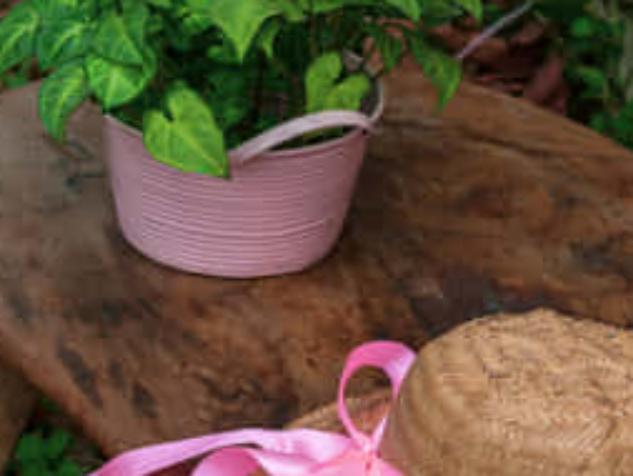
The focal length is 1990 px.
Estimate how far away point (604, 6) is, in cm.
182.0
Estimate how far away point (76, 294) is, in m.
1.23
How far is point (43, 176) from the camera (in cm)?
130.8
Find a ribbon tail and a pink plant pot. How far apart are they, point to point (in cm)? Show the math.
Ribbon tail: at (141, 467), depth ≈ 111.2 cm
Pink plant pot: at (243, 201), depth ≈ 117.4 cm
Difference across the image ≈ 16.5 cm
Depth difference = 117.4 − 111.2 = 6.2 cm
Distance = √(difference across the image² + depth difference²) = √(16.5² + 6.2²) = 17.6 cm
